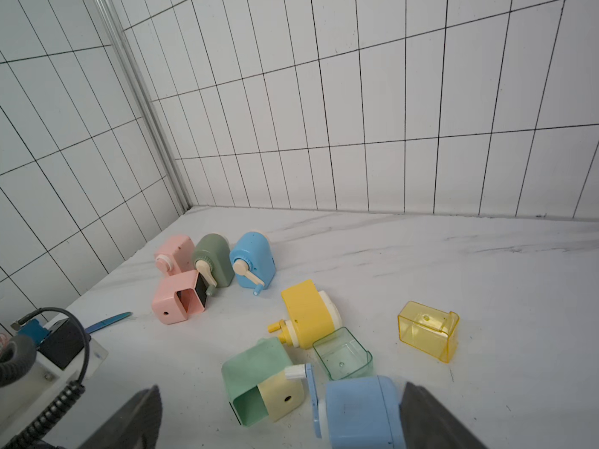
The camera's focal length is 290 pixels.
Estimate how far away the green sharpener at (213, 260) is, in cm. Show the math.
Physical size ≈ 9.5 cm
Opposite edges: (202, 238), (226, 286)
Apparent size = √((226 - 202)² + (286 - 238)²) = 54 px
Distance from the camera = focal length × physical size / apparent size = 290 × 9.5 / 54 = 51.0 cm
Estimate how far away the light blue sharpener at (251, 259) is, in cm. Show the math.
Physical size ≈ 9.5 cm
Opposite edges: (243, 234), (262, 289)
Apparent size = √((262 - 243)² + (289 - 234)²) = 58 px
Distance from the camera = focal length × physical size / apparent size = 290 × 9.5 / 58 = 47.5 cm
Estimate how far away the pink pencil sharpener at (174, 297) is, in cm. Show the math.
Physical size ≈ 8.7 cm
Opposite edges: (152, 304), (205, 290)
Apparent size = √((205 - 152)² + (304 - 290)²) = 55 px
Distance from the camera = focal length × physical size / apparent size = 290 × 8.7 / 55 = 45.9 cm
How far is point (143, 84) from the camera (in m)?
0.780
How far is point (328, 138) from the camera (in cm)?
61.9
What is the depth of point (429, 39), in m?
0.458
